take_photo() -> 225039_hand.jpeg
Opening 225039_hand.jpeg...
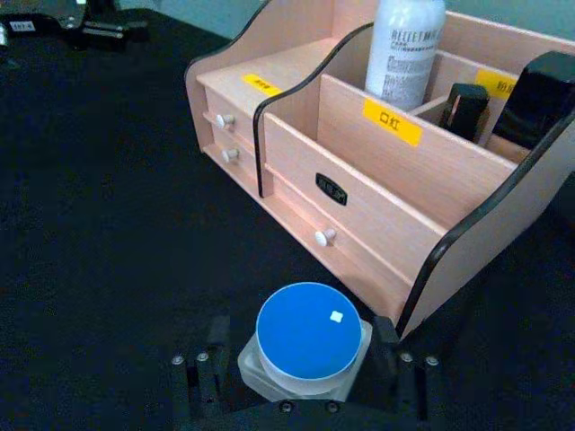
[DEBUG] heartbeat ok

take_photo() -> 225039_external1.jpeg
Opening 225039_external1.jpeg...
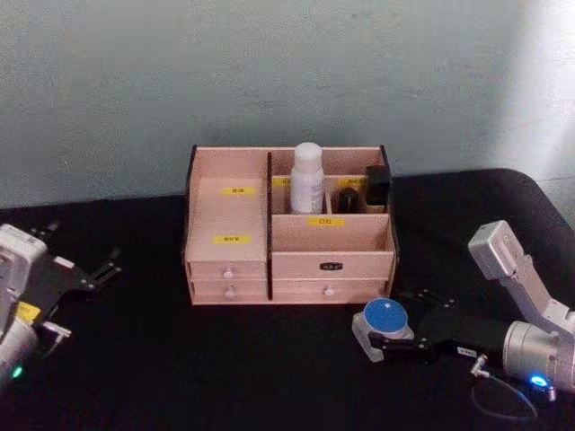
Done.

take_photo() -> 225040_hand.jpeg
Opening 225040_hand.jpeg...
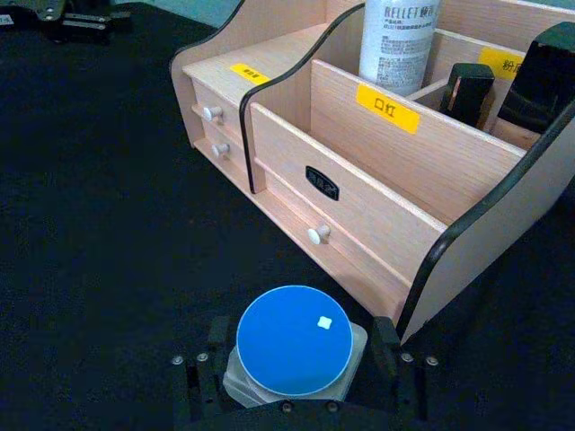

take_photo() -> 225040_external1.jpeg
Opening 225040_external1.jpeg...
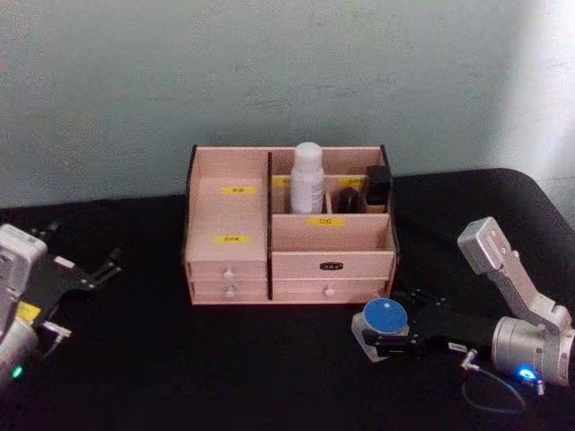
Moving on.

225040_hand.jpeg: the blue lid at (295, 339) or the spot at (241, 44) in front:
The blue lid at (295, 339).
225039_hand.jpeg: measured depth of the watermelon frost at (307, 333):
6.9 inches.
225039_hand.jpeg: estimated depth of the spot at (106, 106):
18.2 inches.
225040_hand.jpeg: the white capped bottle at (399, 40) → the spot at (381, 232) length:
4.6 inches.
